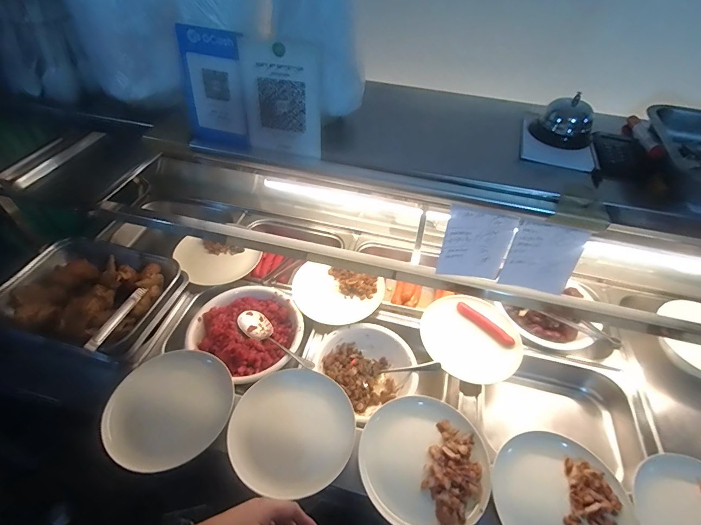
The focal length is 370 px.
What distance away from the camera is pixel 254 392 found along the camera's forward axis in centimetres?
69.0

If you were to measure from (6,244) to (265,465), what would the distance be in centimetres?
96.5

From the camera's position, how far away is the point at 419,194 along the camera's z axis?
1.595ft

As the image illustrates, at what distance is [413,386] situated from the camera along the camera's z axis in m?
0.75

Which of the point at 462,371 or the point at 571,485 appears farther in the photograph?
the point at 462,371

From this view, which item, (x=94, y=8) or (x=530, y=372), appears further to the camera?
(x=530, y=372)

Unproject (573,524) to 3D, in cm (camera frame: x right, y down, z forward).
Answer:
(35.5, 41.6, 58.2)

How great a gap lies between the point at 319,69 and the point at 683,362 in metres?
1.07

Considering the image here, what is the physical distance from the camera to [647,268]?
3.064 ft

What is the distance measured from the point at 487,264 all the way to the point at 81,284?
0.87 m

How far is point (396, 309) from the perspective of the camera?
2.963 ft

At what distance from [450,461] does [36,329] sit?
0.84m

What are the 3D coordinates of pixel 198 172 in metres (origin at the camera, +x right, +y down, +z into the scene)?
(-0.473, -0.282, 1.141)

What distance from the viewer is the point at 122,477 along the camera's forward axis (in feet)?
2.37

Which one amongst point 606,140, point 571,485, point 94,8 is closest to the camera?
point 94,8

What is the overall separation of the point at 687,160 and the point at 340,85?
1.501ft

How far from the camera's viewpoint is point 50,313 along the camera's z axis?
30.36 inches

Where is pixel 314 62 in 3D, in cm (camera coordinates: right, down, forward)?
(-4.0, -22.4, 41.0)

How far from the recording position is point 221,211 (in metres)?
1.09

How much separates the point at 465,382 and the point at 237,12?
74.5cm

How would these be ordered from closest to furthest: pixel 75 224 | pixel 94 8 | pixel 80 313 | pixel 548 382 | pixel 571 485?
pixel 94 8 < pixel 571 485 < pixel 80 313 < pixel 548 382 < pixel 75 224

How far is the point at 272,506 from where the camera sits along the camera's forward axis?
0.44 meters

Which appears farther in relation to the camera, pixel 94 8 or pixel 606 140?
pixel 606 140
